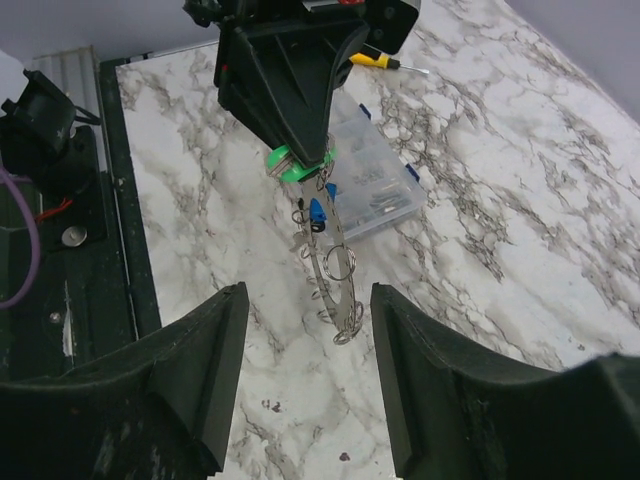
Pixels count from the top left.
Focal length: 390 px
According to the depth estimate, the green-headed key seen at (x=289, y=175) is 21.9 centimeters from the camera.
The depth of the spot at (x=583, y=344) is 41.9 centimeters.
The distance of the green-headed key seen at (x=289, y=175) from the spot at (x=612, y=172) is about 52.6 centimeters.
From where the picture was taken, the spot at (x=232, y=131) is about 56.7 centimeters away.
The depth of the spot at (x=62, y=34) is 62.9 centimeters.
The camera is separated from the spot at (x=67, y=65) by 63.7 centimeters.
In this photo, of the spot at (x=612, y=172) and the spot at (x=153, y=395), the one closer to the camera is the spot at (x=153, y=395).
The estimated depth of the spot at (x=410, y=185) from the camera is 47.1 centimeters.
